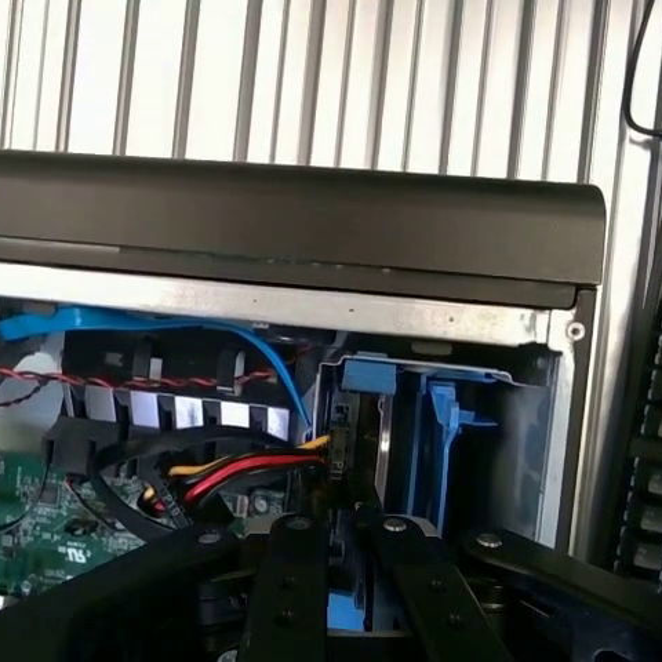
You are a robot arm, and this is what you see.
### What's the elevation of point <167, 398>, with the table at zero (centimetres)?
10.2 cm

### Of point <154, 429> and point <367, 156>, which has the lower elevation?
Point <367, 156>

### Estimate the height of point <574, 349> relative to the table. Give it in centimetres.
17.4 cm

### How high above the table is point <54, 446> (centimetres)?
9.4 cm

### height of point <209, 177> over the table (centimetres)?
17.3 cm

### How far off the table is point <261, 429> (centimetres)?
9.8 cm

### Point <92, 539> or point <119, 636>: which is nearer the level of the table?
Point <92, 539>

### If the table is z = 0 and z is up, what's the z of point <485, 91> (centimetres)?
0.0 cm

